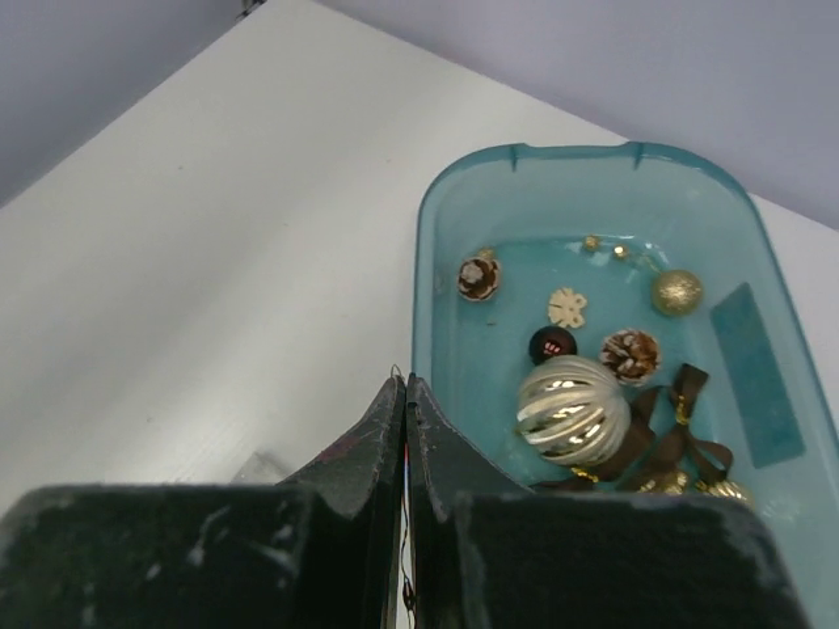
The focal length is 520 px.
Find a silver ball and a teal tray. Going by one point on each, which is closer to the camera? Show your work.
Silver ball: pixel (572, 408), depth ≈ 32.6 cm
Teal tray: pixel (434, 264), depth ≈ 37.4 cm
Comparison: 32.6 < 37.4
Closer to the camera: silver ball
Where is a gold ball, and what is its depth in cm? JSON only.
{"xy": [675, 290], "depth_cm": 40.6}
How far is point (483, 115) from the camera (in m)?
0.542
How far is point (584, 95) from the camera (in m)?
0.522
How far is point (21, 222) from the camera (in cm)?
50.4
